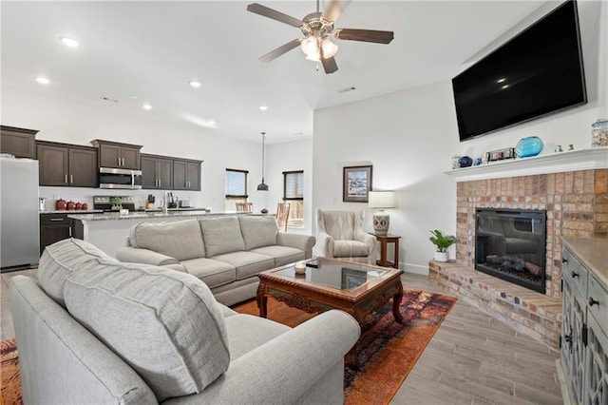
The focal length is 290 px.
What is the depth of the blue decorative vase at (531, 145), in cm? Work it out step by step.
Edge pixels: (515, 147), (543, 147)
Actual size ≈ 27.5 cm
Size in pixels = 543 - 515 = 28 px
Distance from the camera = focal length * actual size / size in pixels = 290 * 27.5 / 28 = 284.8 cm
